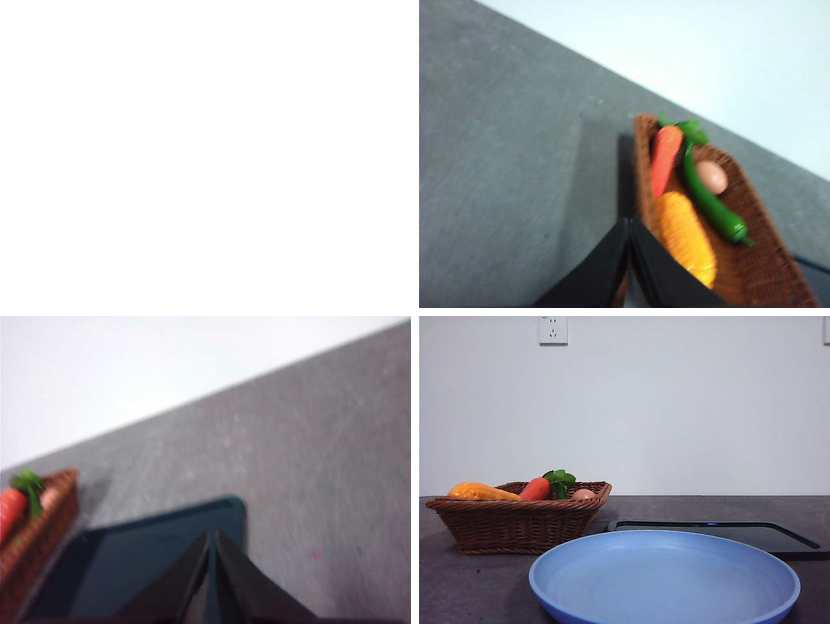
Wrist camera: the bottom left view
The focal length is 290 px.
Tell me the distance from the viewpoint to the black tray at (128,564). Roughly 33.9 cm
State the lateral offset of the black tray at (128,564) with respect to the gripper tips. Left: 9.6 cm
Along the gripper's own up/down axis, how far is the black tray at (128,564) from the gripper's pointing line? Down: 15.4 cm
